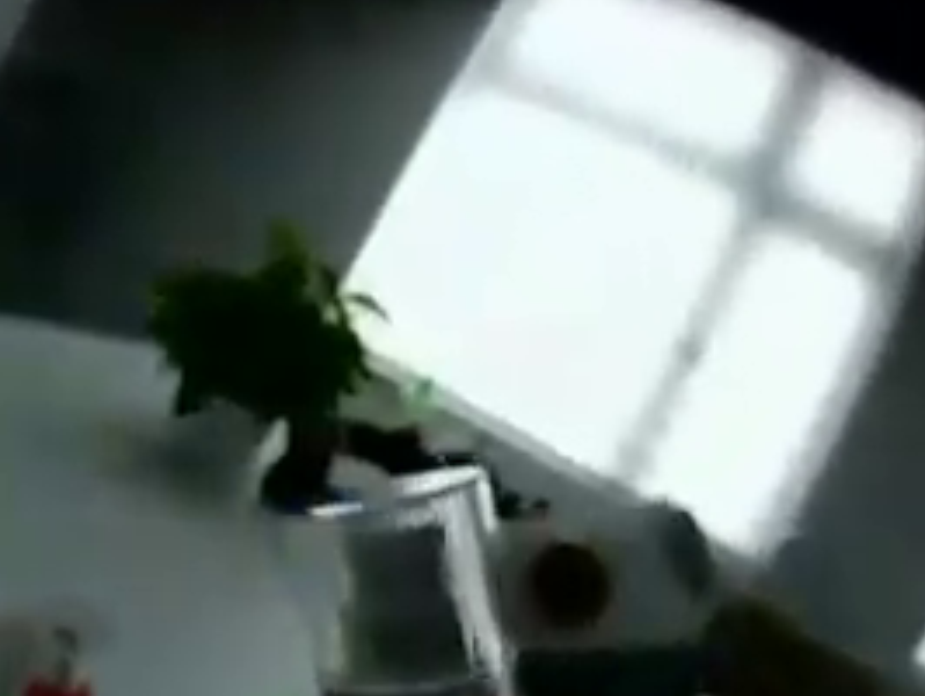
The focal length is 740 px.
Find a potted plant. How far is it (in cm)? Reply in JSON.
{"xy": [259, 346], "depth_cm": 105.3}
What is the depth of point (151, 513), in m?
0.865
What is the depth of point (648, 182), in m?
2.277
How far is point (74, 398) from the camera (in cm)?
108.7
